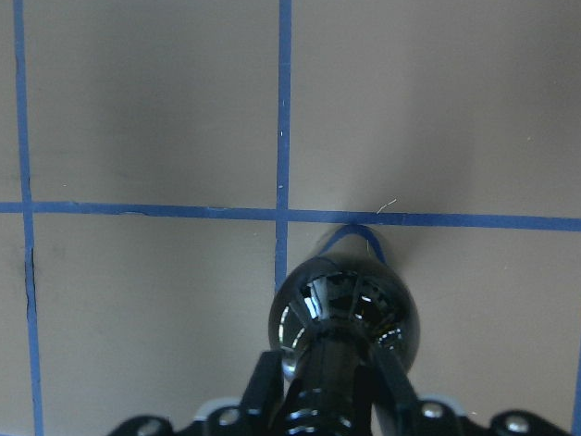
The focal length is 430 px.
[request] What's the camera's distance to the surface at (192, 364), in cm? A rough figure will do. Leave out the unit.
[reply] 39
[request] how far between the surface at (396, 318) and the surface at (192, 364)
[cm] A rough figure will do. Leave out the unit.
[reply] 25
[request] Which one is less deep in the scene, the surface at (198, 173) or the surface at (395, 326)?
[reply] surface at (395, 326)
[request] Let me know whether the surface at (555, 392) is farther from the camera than 20 cm. (yes/no)
[reply] Yes
[request] So how far away from us is the surface at (472, 309) in this picture, in cm? A rough figure will do. Leave out the unit.
[reply] 34
[request] Checking: how far is the surface at (322, 164) from my camera right now, in cm? A rough figure will do. Leave out the unit.
[reply] 35
[request] What's the camera's distance to the surface at (396, 318), in cm? A rough figure will do. Leave out the unit.
[reply] 20
